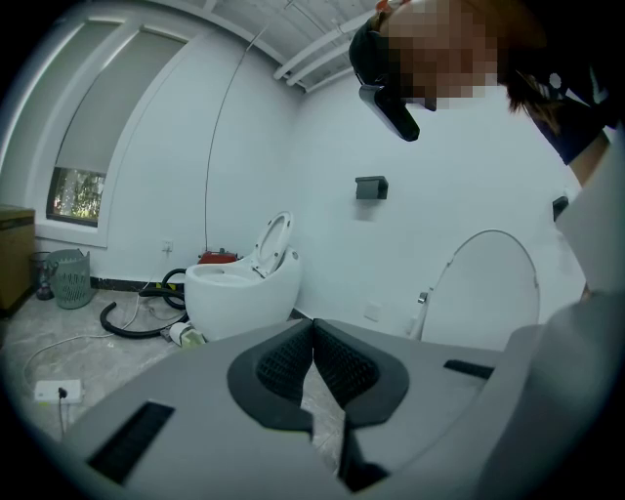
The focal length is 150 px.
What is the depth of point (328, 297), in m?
1.05
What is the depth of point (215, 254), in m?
1.09
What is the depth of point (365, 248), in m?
0.91
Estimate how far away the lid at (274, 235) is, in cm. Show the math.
True span ≈ 43.7 cm
Endpoints: (259, 273), (285, 212)
Span in pixels = √((285 − 259)² + (273 − 212)²) = 66 px
Depth = focal length × true span / span in pixels = 150 × 43.7 / 66 = 99.3 cm
